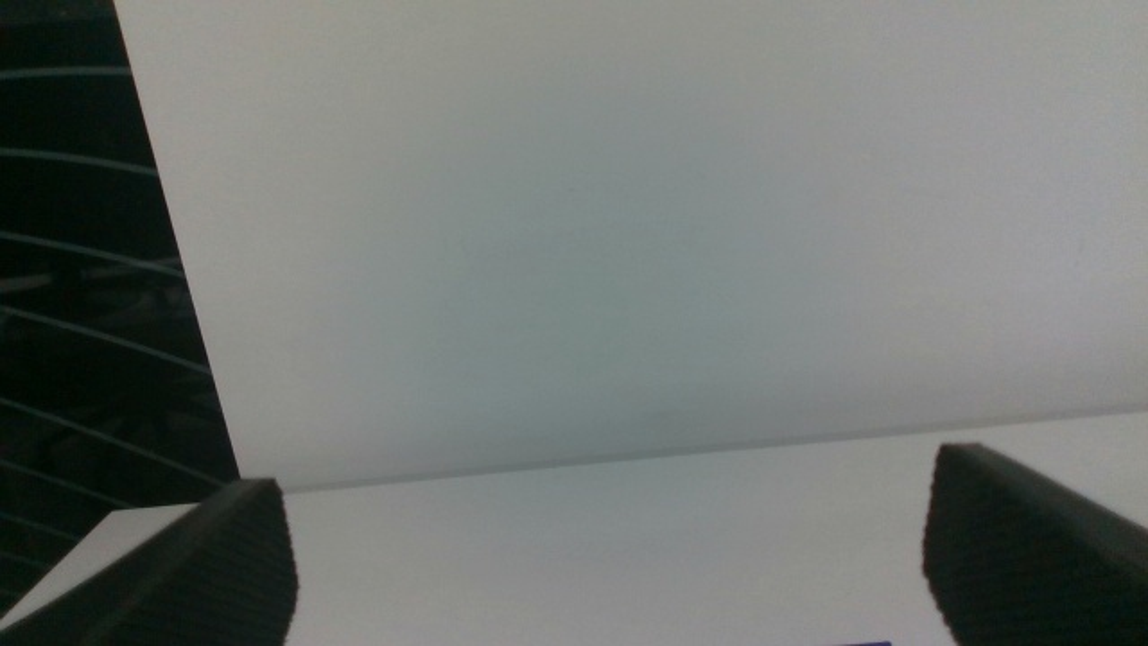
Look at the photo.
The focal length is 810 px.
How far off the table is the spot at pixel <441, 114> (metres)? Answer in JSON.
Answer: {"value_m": 0.267}
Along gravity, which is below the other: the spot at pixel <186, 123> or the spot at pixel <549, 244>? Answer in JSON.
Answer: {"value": "spot at pixel <549, 244>"}
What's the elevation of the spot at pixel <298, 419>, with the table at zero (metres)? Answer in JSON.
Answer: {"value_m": 0.046}
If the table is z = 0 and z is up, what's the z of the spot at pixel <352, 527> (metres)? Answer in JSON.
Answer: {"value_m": 0.000}
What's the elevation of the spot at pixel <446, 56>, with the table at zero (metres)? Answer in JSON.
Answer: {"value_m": 0.305}
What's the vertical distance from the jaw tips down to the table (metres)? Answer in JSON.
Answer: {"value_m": 0.235}
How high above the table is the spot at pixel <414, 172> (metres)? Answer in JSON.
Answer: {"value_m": 0.228}
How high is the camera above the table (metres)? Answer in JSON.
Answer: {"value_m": 0.301}
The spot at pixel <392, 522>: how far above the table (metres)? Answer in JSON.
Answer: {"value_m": 0.000}
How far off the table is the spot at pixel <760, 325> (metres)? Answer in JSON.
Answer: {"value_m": 0.081}
